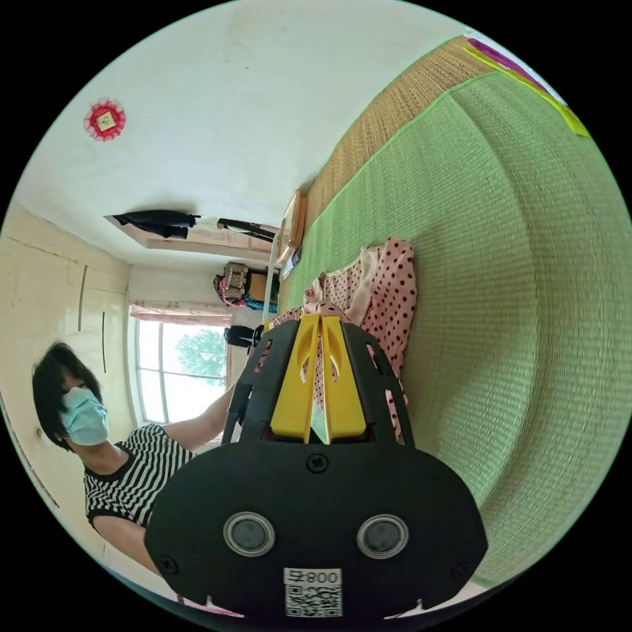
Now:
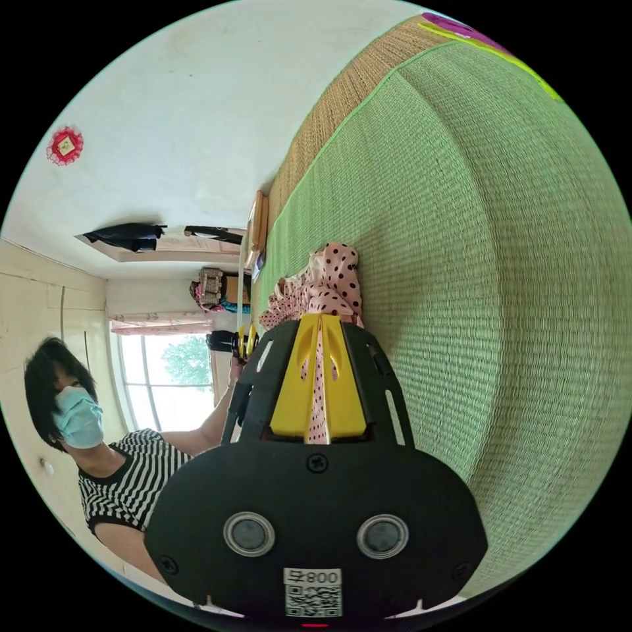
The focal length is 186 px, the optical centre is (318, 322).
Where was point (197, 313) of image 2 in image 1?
[218, 307]
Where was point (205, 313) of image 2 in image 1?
[227, 307]
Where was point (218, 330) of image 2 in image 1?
[237, 325]
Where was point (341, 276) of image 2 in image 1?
[400, 266]
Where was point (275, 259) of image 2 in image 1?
[314, 255]
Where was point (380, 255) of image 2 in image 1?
[437, 252]
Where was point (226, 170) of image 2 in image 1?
[269, 167]
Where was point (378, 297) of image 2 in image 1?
[434, 290]
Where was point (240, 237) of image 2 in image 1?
[272, 234]
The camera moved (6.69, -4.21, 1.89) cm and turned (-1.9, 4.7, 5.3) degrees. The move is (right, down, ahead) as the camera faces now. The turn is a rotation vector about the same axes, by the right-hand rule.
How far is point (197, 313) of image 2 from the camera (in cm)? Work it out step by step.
Same point in image 1: (218, 307)
Lens distortion: too large to triangulate
Depth by eye ≈ 282.8 cm
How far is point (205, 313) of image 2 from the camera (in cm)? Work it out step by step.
Same point in image 1: (227, 307)
Lens distortion: too large to triangulate
Depth by eye ≈ 290.3 cm
